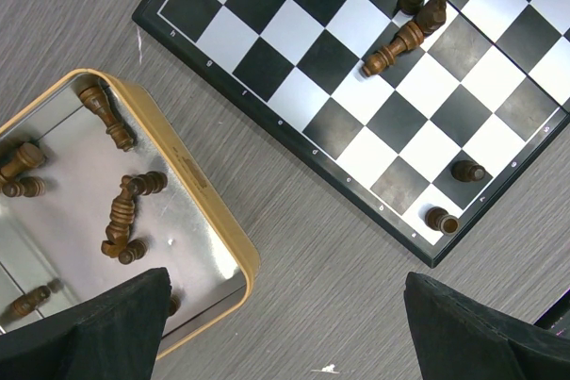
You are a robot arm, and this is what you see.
The dark pawn at column 468, row 172 - right of the hand or not?
yes
Report the depth value at the dark pawn at column 468, row 172.
280 millimeters
Please report the distance between the lens and the board at column 474, row 99.
281 millimeters
The board at column 474, row 99 sits on which side of the fingers, left or right?
right
